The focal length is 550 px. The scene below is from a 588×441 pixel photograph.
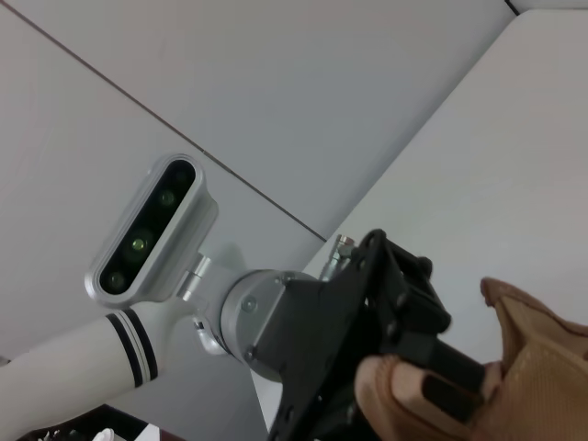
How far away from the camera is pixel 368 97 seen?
75.3cm

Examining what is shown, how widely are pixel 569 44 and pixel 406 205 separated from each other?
25.0 centimetres

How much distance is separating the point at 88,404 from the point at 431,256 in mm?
360

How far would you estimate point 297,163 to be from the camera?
2.486 ft

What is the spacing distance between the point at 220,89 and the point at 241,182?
124 millimetres

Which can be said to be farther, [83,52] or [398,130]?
[398,130]

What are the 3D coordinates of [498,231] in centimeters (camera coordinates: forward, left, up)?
(54.0, -19.1, -0.9)

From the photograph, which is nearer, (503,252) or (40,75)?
(503,252)

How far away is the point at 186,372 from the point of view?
82.1 cm

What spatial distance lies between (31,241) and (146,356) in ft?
1.130

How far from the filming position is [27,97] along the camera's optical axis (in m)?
0.643

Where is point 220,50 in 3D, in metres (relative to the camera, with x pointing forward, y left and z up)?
(0.683, 0.098, 0.210)

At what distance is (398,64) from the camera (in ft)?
2.455

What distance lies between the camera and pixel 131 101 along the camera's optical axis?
0.675 m

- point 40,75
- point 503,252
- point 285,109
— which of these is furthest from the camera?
point 285,109

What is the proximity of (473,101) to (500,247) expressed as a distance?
25.2 cm

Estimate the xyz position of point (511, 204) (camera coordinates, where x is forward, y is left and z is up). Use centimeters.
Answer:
(54.6, -20.6, 1.7)

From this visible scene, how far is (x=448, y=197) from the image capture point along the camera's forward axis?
0.630 m

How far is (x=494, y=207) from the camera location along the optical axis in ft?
1.842

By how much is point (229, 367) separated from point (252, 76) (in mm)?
425

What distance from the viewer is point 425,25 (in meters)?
0.740

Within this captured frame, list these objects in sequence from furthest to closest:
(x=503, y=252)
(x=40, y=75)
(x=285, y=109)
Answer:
(x=285, y=109) > (x=40, y=75) > (x=503, y=252)

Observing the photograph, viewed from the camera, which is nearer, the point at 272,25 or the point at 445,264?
the point at 445,264
